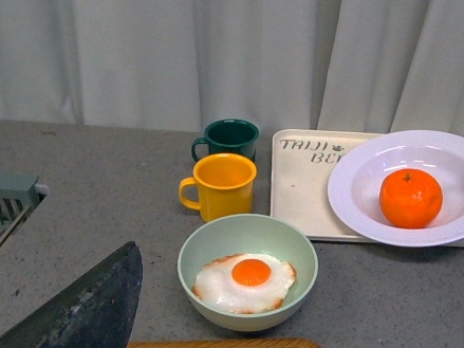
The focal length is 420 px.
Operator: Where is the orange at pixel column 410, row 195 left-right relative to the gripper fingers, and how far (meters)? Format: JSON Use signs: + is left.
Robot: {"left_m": -0.155}
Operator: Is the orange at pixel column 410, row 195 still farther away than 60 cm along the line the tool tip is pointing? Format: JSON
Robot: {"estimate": false}
